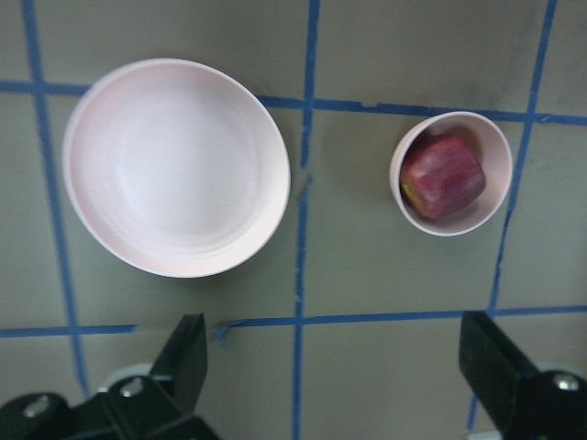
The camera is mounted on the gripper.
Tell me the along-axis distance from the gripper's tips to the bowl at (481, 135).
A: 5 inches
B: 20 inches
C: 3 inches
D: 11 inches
D: 11 inches
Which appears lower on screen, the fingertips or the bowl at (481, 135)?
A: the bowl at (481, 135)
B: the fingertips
B: the fingertips
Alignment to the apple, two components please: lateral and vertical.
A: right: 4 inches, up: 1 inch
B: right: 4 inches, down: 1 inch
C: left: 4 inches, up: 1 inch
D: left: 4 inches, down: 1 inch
A: right: 4 inches, up: 1 inch
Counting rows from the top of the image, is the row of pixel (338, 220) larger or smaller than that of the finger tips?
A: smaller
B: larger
A: smaller
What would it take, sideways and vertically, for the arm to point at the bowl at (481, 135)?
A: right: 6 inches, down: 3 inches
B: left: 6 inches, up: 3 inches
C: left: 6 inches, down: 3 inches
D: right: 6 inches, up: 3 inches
D: right: 6 inches, up: 3 inches
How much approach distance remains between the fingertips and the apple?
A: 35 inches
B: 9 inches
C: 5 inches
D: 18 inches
B: 9 inches
